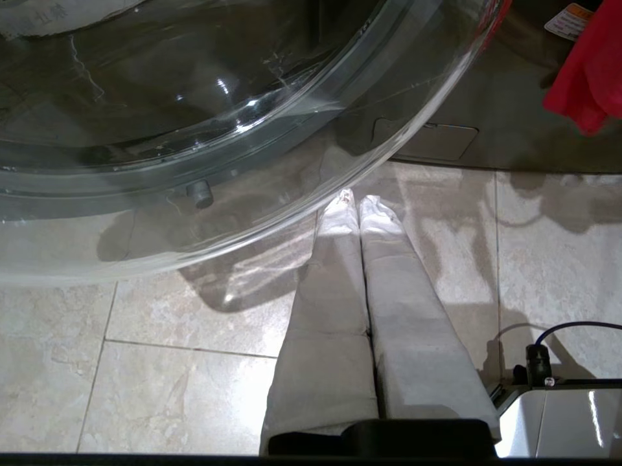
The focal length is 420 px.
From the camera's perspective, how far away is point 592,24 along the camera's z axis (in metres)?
0.485

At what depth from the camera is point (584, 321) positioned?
2.435ft

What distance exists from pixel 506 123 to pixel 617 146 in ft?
0.731

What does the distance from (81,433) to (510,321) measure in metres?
0.756

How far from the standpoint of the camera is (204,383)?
28.42 inches

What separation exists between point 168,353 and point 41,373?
0.219 metres

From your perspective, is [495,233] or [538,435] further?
[495,233]

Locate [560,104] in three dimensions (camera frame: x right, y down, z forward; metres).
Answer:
(0.342, -0.177, 0.578)

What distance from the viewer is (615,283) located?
76.4cm

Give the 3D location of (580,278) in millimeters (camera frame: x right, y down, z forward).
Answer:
(494, 84, 767)

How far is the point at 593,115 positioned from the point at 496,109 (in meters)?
0.137

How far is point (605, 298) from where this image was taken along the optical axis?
29.74 inches

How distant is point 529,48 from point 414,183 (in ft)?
1.103

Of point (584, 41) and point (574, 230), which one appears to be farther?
point (574, 230)

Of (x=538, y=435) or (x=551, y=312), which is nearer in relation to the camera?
(x=538, y=435)

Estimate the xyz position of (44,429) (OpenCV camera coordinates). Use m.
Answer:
(-0.445, 0.328, 0.702)

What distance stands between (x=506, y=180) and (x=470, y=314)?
0.281 metres

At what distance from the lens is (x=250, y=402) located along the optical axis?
2.336 ft

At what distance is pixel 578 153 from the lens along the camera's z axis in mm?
751

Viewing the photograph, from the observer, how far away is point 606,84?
1.578 feet

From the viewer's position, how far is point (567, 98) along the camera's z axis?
1.841 ft
